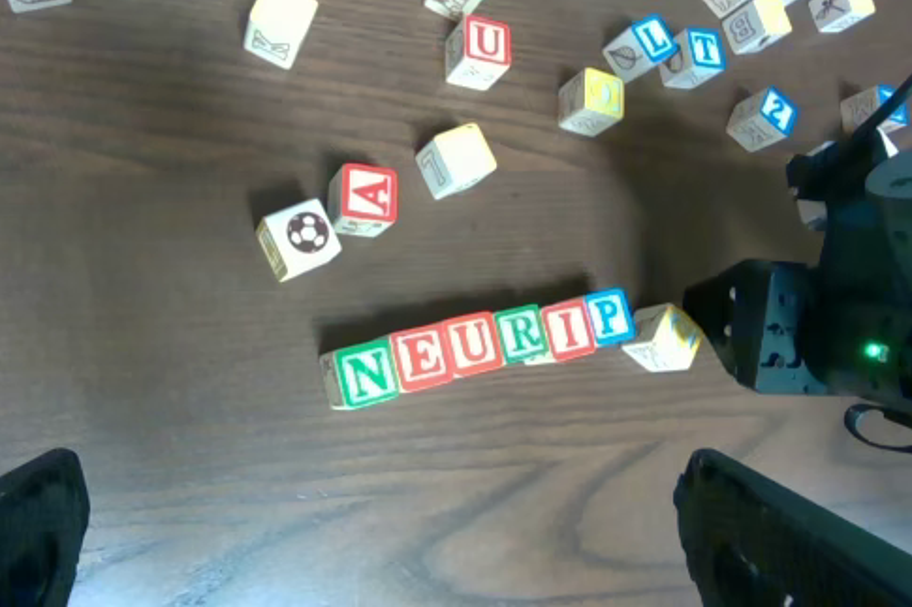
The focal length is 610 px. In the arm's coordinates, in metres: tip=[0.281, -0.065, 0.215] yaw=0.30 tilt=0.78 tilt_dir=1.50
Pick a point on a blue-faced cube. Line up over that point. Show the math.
Blue-faced cube: at (696, 64)
Going straight down, the gripper lands at: (221, 447)
Error right in the picture ≈ 0.301 m
Error up in the picture ≈ 0.258 m
Picture right, in the arm's axes = (cos(yaw), sin(yaw)) = (cos(0.30), sin(0.30)) = (0.955, 0.296)
Picture up, in the arm's axes = (-sin(yaw), cos(yaw)) = (-0.296, 0.955)
Move = error right × picture right + error up × picture up = 0.301 × (0.955, 0.296) + 0.258 × (-0.296, 0.955) = (0.211, 0.335) m
Goal = tip + move = (0.281, -0.065) + (0.211, 0.335) = (0.492, 0.270) m
Distance to move = √(0.211² + 0.335²) = 0.396 m
Lined up before the move (within 0.02 m)? 0.396 ≥ 0.02, so no
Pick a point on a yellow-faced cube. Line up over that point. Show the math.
Yellow-faced cube: at (591, 93)
Going straight down, the gripper lands at: (221, 447)
Error right in the picture ≈ 0.207 m
Error up in the picture ≈ 0.216 m
Picture right, in the arm's axes = (cos(yaw), sin(yaw)) = (cos(0.30), sin(0.30)) = (0.955, 0.296)
Picture up, in the arm's axes = (-sin(yaw), cos(yaw)) = (-0.296, 0.955)
Move = error right × picture right + error up × picture up = 0.207 × (0.955, 0.296) + 0.216 × (-0.296, 0.955) = (0.134, 0.268) m
Goal = tip + move = (0.281, -0.065) + (0.134, 0.268) = (0.415, 0.203) m
Distance to move = √(0.134² + 0.268²) = 0.300 m
Lined up before the move (within 0.02 m)? 0.300 ≥ 0.02, so no
